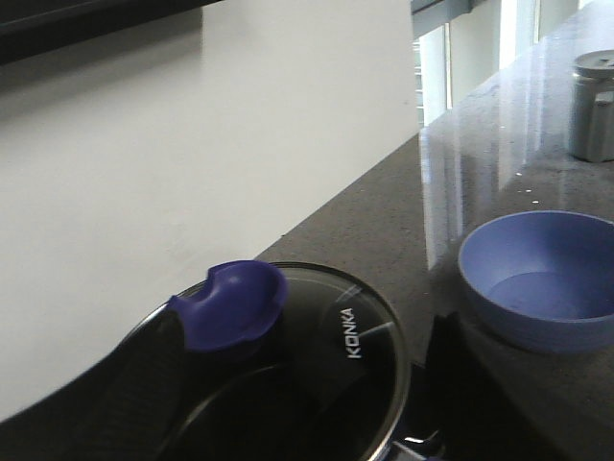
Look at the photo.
Would point (124, 255) be more than 1000 mm from the camera in this shot?
1) Yes 2) No
Answer: 2
is point (596, 393) closer than 100 mm to the camera
1) Yes 2) No
Answer: 2
camera to point (27, 135) longer than camera to point (455, 184)?
1) Yes 2) No
Answer: 2
Between point (578, 226) and point (518, 188), which is further from where the shot was taken?
1) point (578, 226) 2) point (518, 188)
Answer: 2
